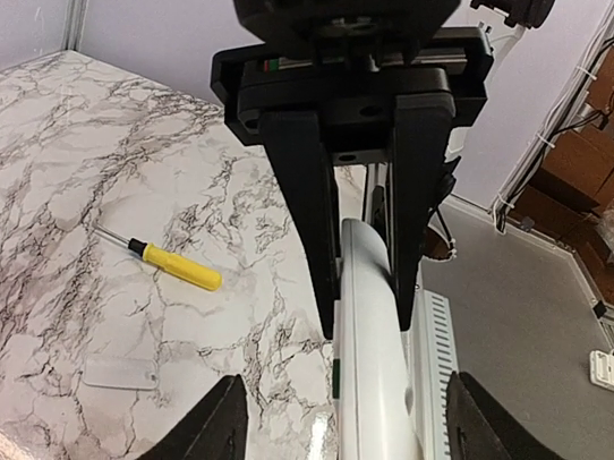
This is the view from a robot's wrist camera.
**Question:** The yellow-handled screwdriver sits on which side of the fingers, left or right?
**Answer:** left

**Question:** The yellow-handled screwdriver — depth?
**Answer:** 33.8 cm

